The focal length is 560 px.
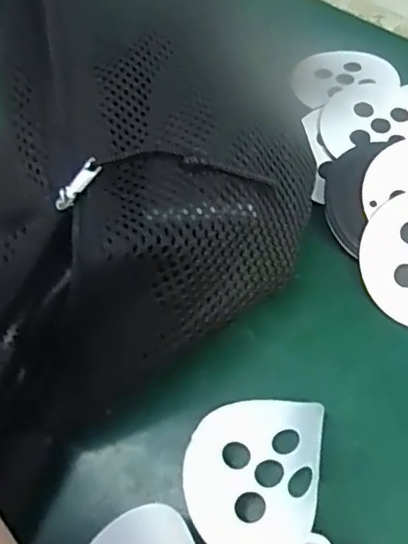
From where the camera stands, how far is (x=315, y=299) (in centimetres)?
25.1

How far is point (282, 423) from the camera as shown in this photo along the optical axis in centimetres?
23.1

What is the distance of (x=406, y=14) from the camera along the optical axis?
319 mm

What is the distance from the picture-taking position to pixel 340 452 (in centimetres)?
22.9

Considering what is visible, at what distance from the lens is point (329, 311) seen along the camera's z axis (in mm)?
249

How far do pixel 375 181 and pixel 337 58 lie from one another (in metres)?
0.10

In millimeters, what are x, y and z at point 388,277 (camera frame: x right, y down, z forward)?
(83, 2, 244)

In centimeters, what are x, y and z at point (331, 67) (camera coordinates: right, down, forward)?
(7.4, -12.0, 30.5)

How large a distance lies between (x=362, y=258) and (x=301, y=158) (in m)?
0.05

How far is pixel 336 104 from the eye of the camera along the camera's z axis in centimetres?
28.1

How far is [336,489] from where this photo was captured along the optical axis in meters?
0.23

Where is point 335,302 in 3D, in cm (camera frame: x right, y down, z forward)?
(6.0, 1.2, 24.9)

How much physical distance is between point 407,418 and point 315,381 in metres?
0.04

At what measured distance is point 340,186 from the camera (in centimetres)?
25.6

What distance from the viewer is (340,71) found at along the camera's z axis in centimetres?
30.3
